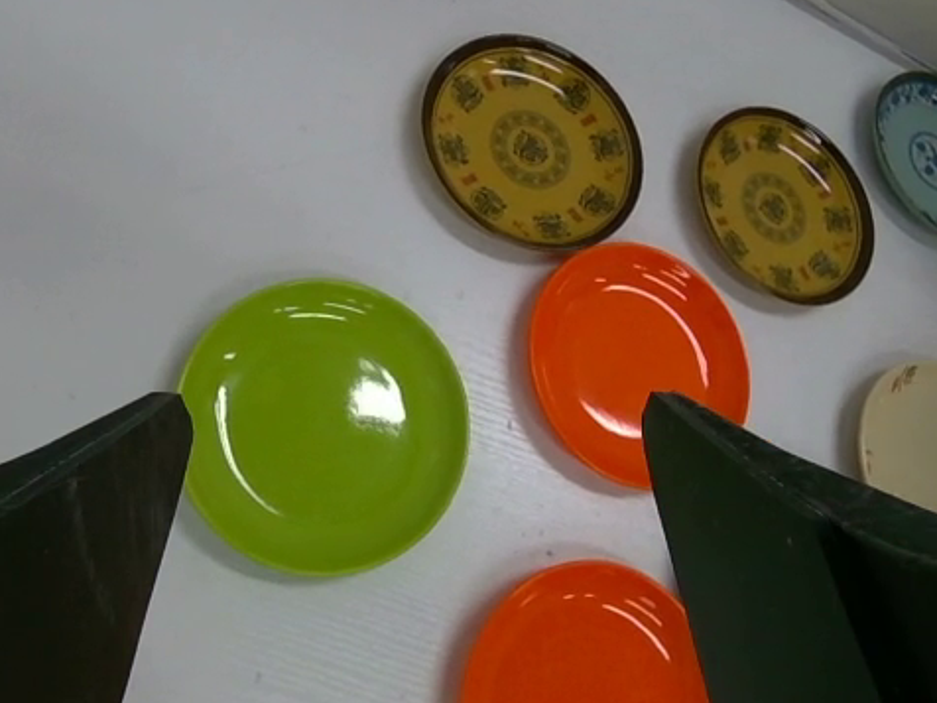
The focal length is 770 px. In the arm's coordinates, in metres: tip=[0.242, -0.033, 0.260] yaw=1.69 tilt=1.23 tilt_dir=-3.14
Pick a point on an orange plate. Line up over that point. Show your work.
Orange plate: at (626, 327)
Where the gripper would land: (276, 515)
Error right in the picture: about 0.206 m
Error up in the picture: about 0.115 m
Picture right, in the arm's axes = (cos(yaw), sin(yaw)) = (cos(1.69), sin(1.69)) = (-0.119, 0.993)
Picture up, in the arm's axes = (-sin(yaw), cos(yaw)) = (-0.993, -0.119)
Move = error right * picture right + error up * picture up = 0.206 * (-0.119, 0.993) + 0.115 * (-0.993, -0.119) = (-0.139, 0.191) m
New position = tip + move = (0.242, -0.033) + (-0.139, 0.191) = (0.103, 0.158) m
Length of the move = sqrt((-0.139)^2 + 0.191^2) = 0.236 m
Lined up before the move (within 0.02 m)? 0.236 >= 0.02, so no
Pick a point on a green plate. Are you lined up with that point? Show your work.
Green plate: at (321, 390)
Where the gripper would land: (276, 515)
Error right in the picture: about 0.020 m
Error up in the picture: about 0.062 m
Picture right, in the arm's axes = (cos(yaw), sin(yaw)) = (cos(1.69), sin(1.69)) = (-0.119, 0.993)
Picture up, in the arm's axes = (-sin(yaw), cos(yaw)) = (-0.993, -0.119)
Move = error right * picture right + error up * picture up = 0.020 * (-0.119, 0.993) + 0.062 * (-0.993, -0.119) = (-0.064, 0.012) m
New position = tip + move = (0.242, -0.033) + (-0.064, 0.012) = (0.178, -0.021) m
Length of the move = sqrt((-0.064)^2 + 0.012^2) = 0.065 m
Lined up (within 0.02 m)? 0.065 >= 0.02, so no
